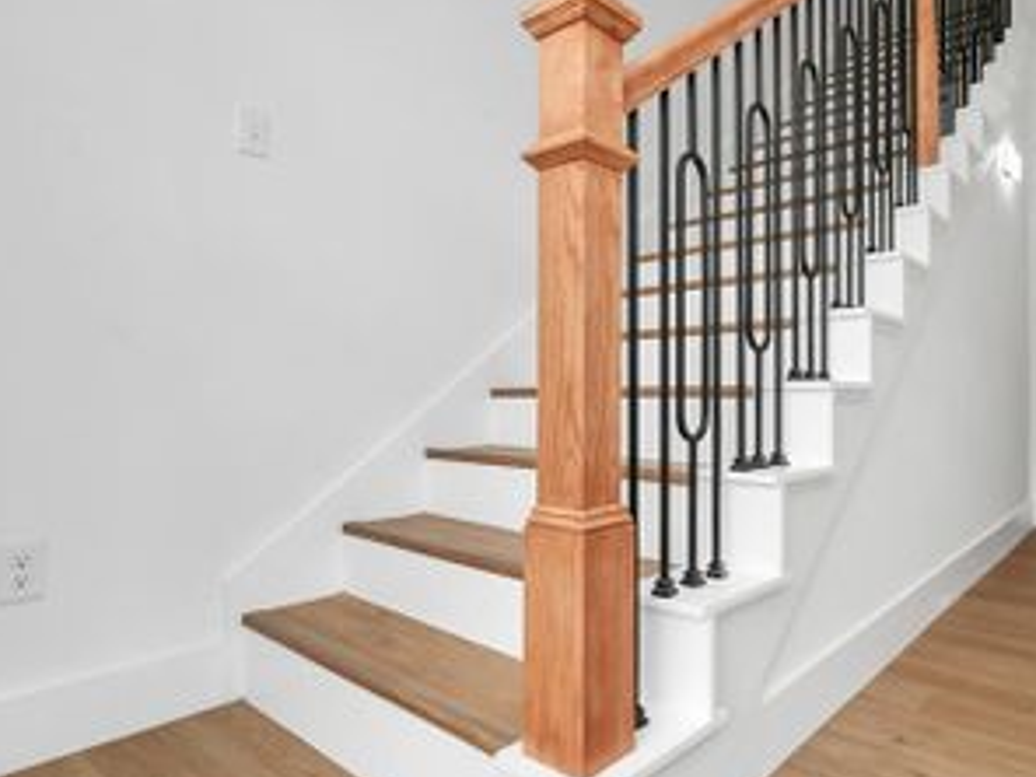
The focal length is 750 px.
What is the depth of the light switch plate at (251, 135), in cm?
181.1
